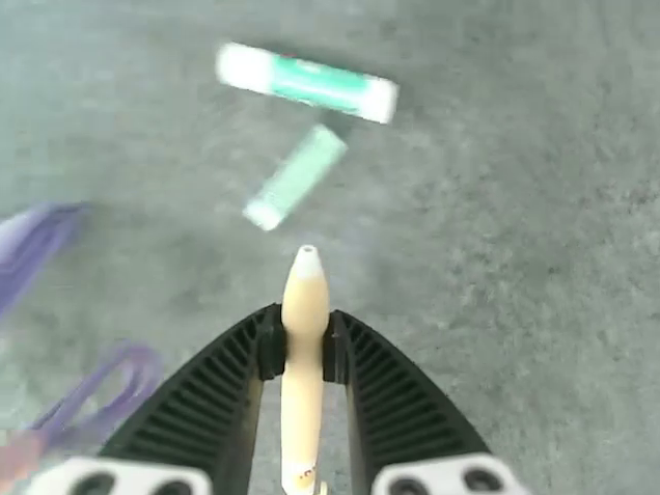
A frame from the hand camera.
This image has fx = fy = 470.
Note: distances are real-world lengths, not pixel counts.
The estimated distance from point (205, 444) to point (265, 114) is 193 mm.
From the viewpoint of this photo, point (44, 79) is 253 mm away.
Of point (439, 463) and point (603, 439), the more distant from the viewpoint is point (603, 439).
Seen from the camera, point (205, 444) lies at a depth of 83 mm.
In the real scene, point (300, 125) and point (335, 21) are separated by 53 mm, point to point.
Point (265, 114) is at a depth of 245 mm.
